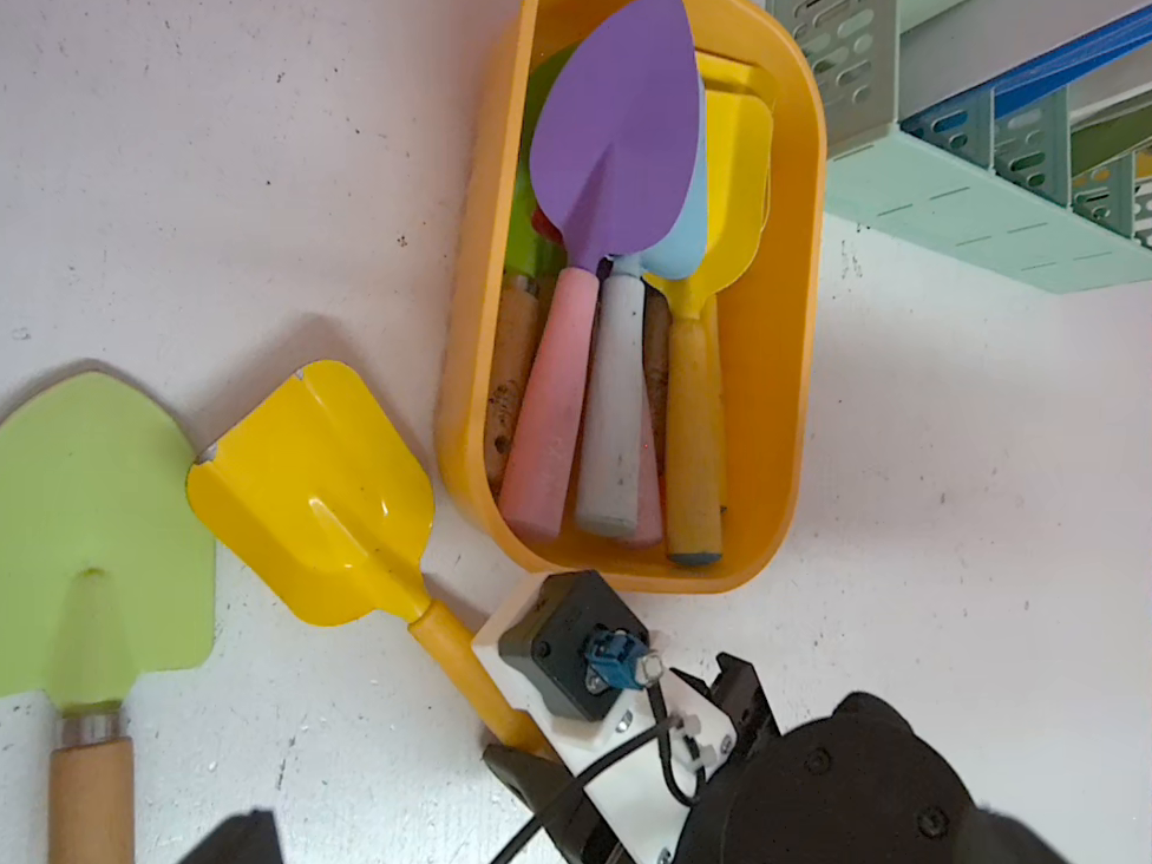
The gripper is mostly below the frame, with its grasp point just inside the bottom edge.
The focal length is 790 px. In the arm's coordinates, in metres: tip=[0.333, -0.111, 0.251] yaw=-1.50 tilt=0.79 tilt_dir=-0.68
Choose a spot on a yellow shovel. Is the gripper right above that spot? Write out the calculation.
Yellow shovel: at (322, 504)
Where the gripper would land: (245, 609)
Offset right in the image: about 0.023 m
Offset up in the image: about 0.035 m
Image right, in the arm's axes = (cos(yaw), sin(yaw)) = (cos(-1.50), sin(-1.50)) = (0.071, -0.997)
Image up, in the arm's axes = (-sin(yaw), cos(yaw)) = (0.997, 0.071)
Move = offset right * image right + offset up * image up = 0.023 * (0.071, -0.997) + 0.035 * (0.997, 0.071) = (0.037, -0.020) m
New position = tip + move = (0.333, -0.111) + (0.037, -0.020) = (0.370, -0.131) m
Length of the move = sqrt(0.037^2 + (-0.020)^2) = 0.042 m
Lined up (within 0.02 m)? 0.042 >= 0.02, so no
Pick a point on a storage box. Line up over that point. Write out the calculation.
Storage box: at (787, 333)
Where the gripper would land: (245, 609)
Offset right in the image: about 0.222 m
Offset up in the image: about 0.108 m
Image right, in the arm's axes = (cos(yaw), sin(yaw)) = (cos(-1.50), sin(-1.50)) = (0.071, -0.997)
Image up, in the arm's axes = (-sin(yaw), cos(yaw)) = (0.997, 0.071)
Move = offset right * image right + offset up * image up = 0.222 * (0.071, -0.997) + 0.108 * (0.997, 0.071) = (0.123, -0.214) m
New position = tip + move = (0.333, -0.111) + (0.123, -0.214) = (0.456, -0.325) m
Length of the move = sqrt(0.123^2 + (-0.214)^2) = 0.247 m
Lined up before the move (within 0.02 m)? 0.247 >= 0.02, so no
